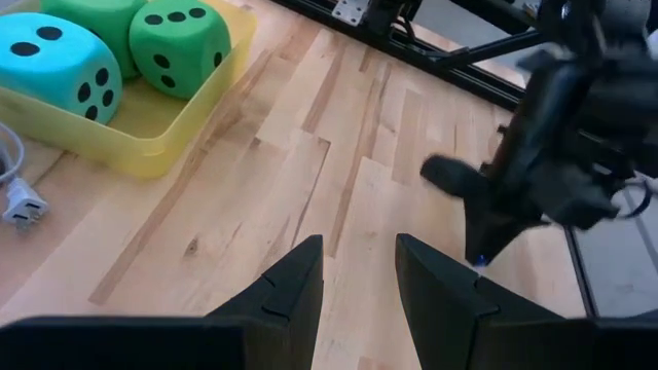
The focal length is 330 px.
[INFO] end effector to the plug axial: 14 centimeters
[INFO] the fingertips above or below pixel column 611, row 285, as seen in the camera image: Above
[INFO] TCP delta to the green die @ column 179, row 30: Left by 16 centimeters, then up by 9 centimeters, then forward by 26 centimeters
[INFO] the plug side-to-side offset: Left by 24 centimeters
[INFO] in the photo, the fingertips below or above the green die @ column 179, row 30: Below
